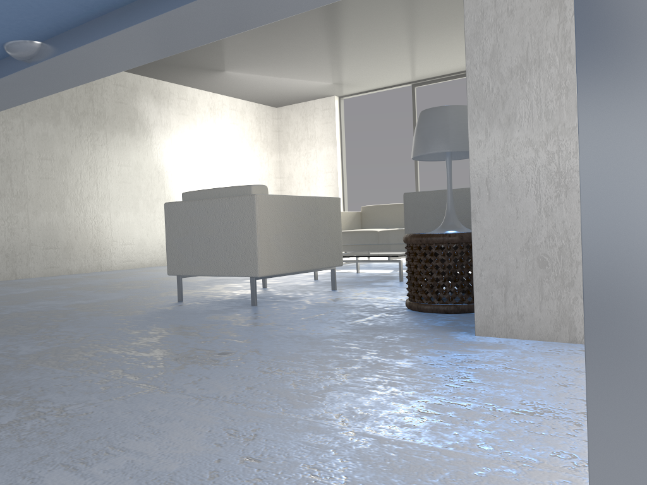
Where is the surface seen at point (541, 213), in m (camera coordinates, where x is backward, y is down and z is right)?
(-1.80, -0.09, 0.70)

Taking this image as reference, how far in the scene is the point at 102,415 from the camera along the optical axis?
4.04 feet

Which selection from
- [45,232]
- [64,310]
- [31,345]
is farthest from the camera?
[45,232]

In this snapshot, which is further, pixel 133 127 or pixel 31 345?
pixel 133 127

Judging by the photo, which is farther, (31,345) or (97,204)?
(97,204)

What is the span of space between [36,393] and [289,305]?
5.25 feet

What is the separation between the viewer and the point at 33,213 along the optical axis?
6121 mm

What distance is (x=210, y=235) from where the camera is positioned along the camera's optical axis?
10.3 feet

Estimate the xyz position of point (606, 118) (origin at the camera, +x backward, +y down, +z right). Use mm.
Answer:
(-522, -116, 264)

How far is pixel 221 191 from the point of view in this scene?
10.4ft

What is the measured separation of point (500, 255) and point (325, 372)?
75 cm

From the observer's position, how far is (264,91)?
839cm

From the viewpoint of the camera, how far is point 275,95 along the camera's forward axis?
8.65m

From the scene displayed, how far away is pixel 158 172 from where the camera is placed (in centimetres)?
748

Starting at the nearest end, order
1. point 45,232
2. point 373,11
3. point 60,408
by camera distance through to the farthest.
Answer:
point 60,408 < point 373,11 < point 45,232

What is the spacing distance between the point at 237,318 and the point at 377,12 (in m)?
4.01

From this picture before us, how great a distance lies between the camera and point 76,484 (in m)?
0.89

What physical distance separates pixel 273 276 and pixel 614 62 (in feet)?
8.76

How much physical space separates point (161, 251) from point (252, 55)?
2819 mm

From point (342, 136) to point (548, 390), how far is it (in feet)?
25.9

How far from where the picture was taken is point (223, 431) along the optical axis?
3.62 ft

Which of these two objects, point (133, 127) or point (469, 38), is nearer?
point (469, 38)

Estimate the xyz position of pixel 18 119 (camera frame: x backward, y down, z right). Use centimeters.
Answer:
(-600, -132, -327)
